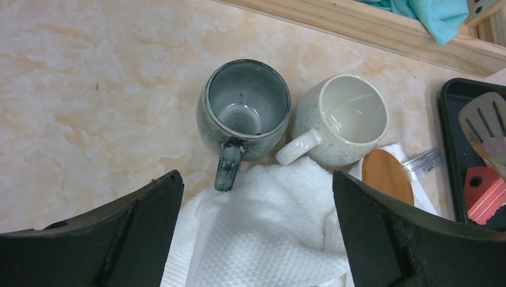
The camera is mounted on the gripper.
With pixel x growing to the right, is the x of the white mug at pixel x=339, y=119 minus the x of the grey mug at pixel x=244, y=101 negative or positive?
positive
Splitting the image down the middle and listing items per half, on which half's list, right or left, does the white mug at pixel x=339, y=119 not appear?
left
